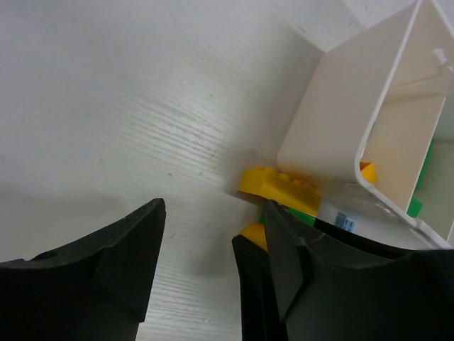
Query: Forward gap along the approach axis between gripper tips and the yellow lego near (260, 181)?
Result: approximately 45 millimetres
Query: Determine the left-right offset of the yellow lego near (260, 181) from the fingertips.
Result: right by 30 millimetres
